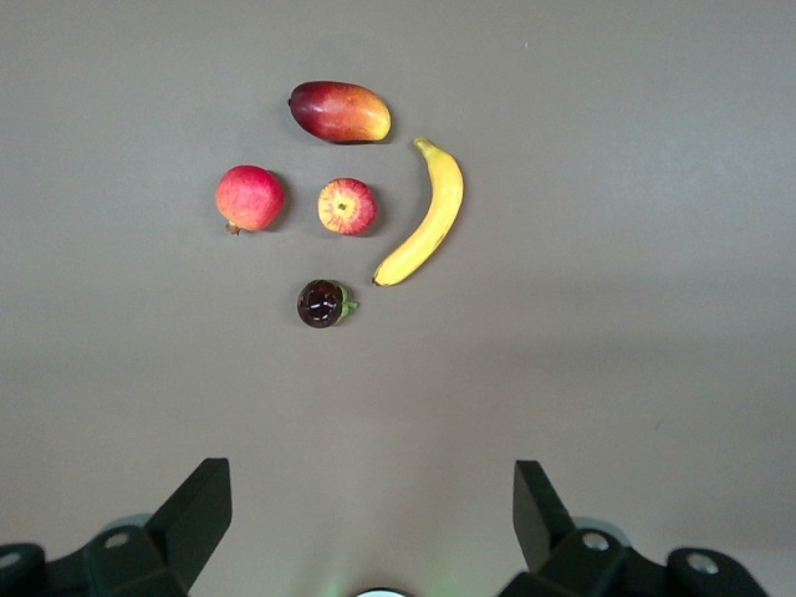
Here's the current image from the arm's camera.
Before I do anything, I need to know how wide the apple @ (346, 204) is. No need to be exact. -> Around 7 centimeters, I'd say.
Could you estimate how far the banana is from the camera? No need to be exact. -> Estimated at 60 centimeters.
